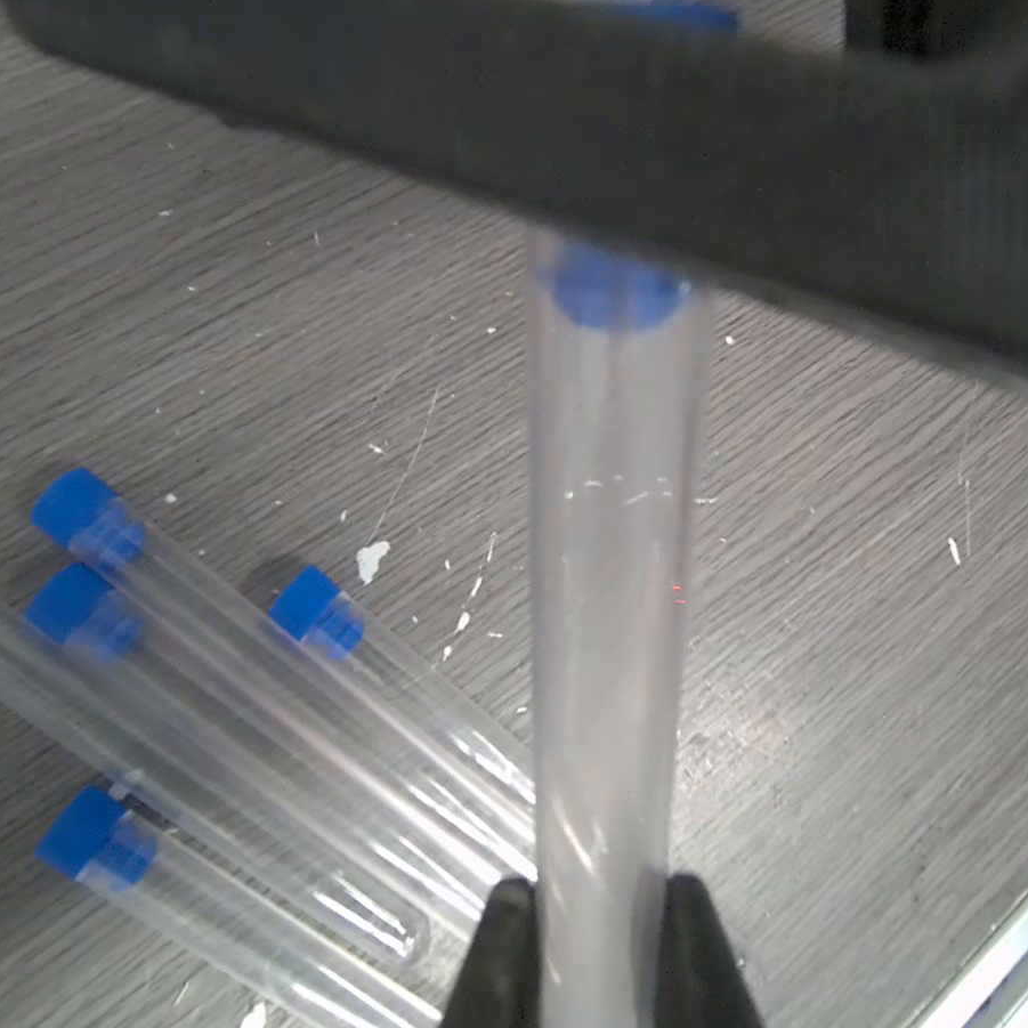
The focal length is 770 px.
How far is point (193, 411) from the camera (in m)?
0.191
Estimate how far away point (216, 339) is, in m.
0.195
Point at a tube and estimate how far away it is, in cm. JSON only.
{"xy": [278, 752], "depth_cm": 18.6}
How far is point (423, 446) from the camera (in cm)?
20.7
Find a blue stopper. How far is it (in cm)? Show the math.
Location: (80, 842)
Endpoints: (61, 816), (142, 877)
Size in pixels = sqrt((142 - 61)**2 + (877 - 816)**2) = 101 px
Physical size ~ 2.2 cm
Depth = focal length * physical size / size in pixels = 770 * 2.2 / 101 = 16.8 cm
